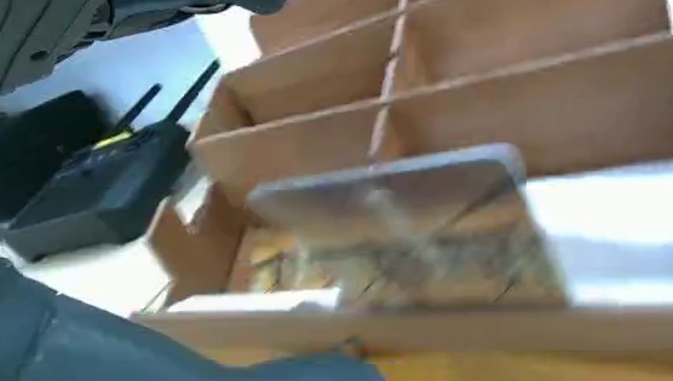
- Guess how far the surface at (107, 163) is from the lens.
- 50.7 cm
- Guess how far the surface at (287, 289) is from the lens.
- 22.4 cm
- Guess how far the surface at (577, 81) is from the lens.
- 15.9 cm
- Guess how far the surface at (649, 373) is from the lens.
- 11.8 cm
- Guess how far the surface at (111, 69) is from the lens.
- 73.7 cm
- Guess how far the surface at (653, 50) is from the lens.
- 14.5 cm
